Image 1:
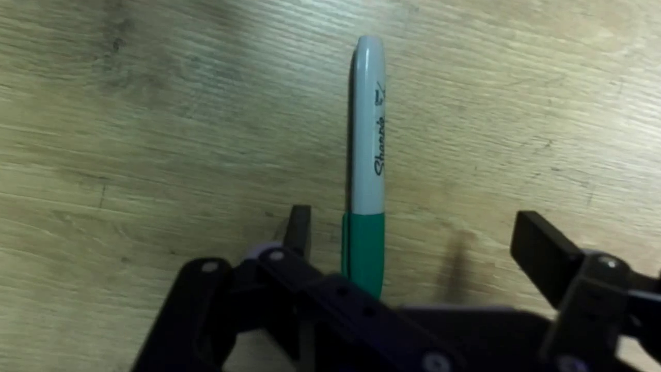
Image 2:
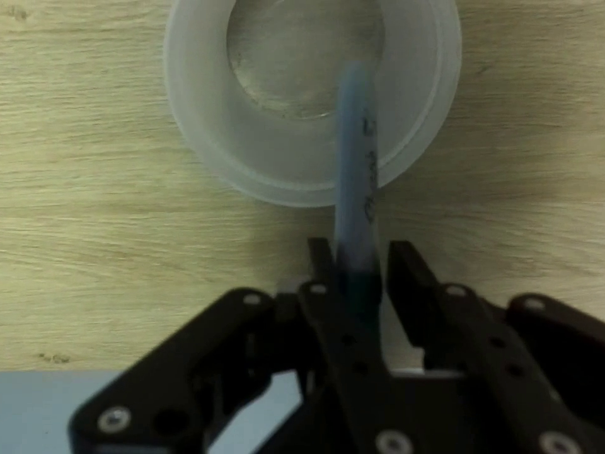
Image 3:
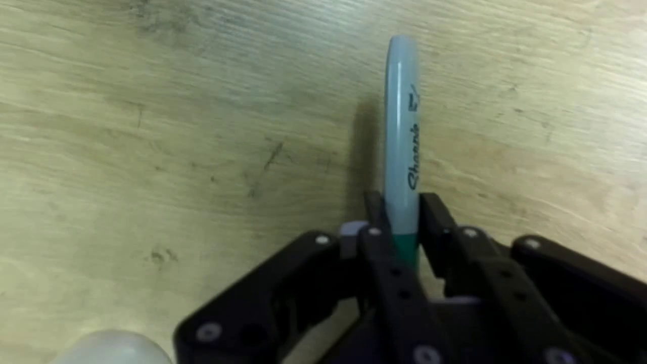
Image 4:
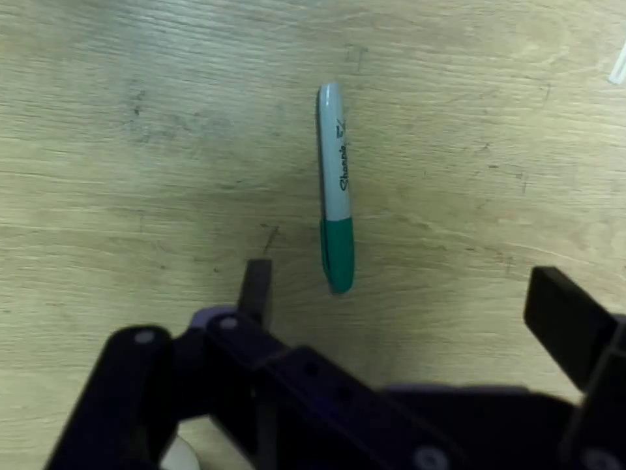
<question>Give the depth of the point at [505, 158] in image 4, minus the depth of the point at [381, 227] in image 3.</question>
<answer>20.8 centimetres.</answer>
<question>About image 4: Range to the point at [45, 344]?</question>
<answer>32.7 centimetres.</answer>
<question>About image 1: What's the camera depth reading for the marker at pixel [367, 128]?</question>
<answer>18.5 centimetres.</answer>
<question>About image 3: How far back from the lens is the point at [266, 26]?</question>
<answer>22.2 centimetres.</answer>
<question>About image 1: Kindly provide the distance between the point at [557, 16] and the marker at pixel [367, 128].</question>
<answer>13.0 centimetres.</answer>
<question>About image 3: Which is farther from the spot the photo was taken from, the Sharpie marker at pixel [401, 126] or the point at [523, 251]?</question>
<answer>The Sharpie marker at pixel [401, 126].</answer>
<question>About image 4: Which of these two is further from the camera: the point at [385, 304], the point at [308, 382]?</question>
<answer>The point at [385, 304].</answer>
